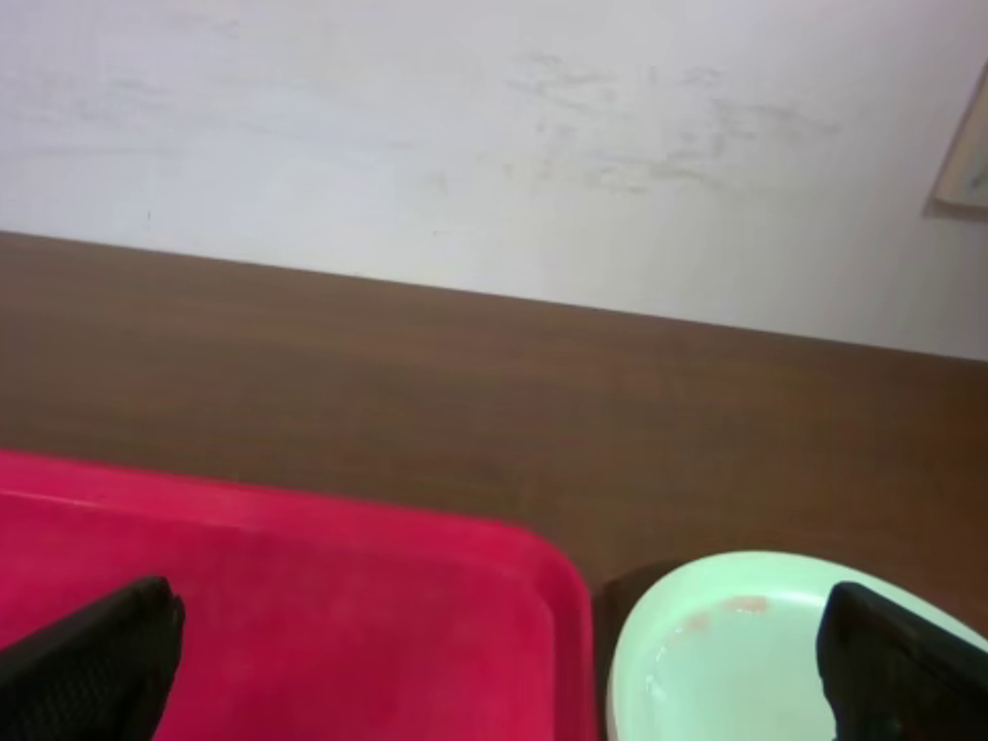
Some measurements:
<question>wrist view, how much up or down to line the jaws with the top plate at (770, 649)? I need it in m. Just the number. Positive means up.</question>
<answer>-0.167</answer>
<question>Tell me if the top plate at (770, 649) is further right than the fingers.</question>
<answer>Yes</answer>
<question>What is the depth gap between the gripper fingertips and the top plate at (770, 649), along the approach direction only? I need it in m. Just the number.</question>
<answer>0.148</answer>
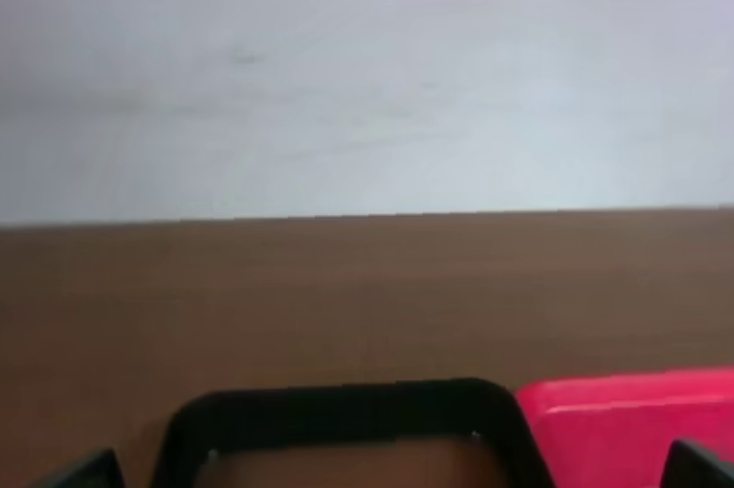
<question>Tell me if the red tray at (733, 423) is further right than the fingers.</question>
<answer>Yes</answer>
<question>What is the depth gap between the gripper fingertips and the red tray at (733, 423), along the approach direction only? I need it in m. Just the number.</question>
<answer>0.207</answer>
